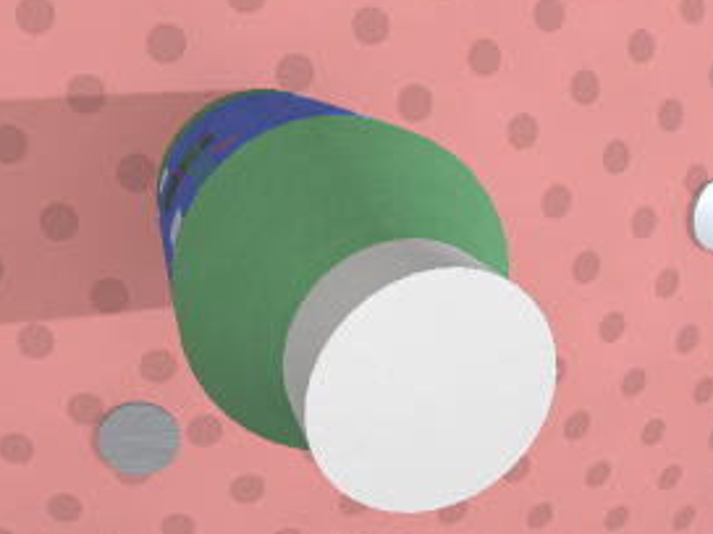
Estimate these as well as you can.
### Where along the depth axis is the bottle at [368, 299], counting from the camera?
8.5 cm

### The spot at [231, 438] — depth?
21.9 cm

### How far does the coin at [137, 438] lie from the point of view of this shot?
20.9 cm

